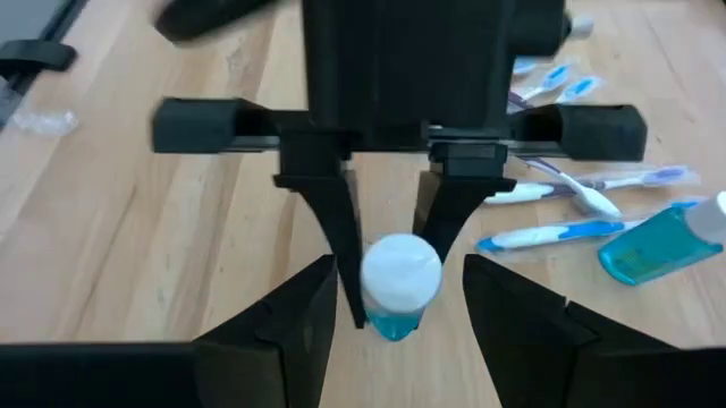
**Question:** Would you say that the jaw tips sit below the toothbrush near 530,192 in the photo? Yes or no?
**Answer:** Yes

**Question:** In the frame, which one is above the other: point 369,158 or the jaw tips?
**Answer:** Point 369,158

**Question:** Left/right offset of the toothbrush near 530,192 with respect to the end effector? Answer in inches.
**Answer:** Right by 4.6 inches

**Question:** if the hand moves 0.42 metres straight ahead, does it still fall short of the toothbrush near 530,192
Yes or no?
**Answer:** No

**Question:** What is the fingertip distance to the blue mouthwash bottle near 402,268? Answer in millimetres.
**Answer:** 5 millimetres

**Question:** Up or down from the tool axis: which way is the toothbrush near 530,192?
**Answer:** Down

